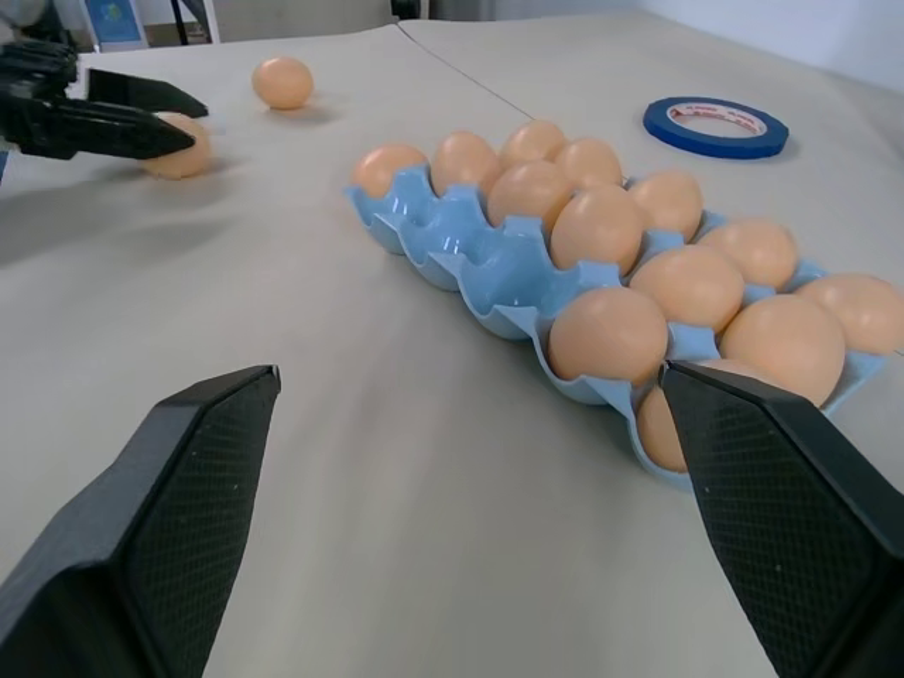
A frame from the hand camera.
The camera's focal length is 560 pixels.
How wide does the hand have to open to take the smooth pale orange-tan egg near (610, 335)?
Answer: 41 millimetres
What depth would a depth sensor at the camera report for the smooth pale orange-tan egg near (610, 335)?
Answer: 205 millimetres
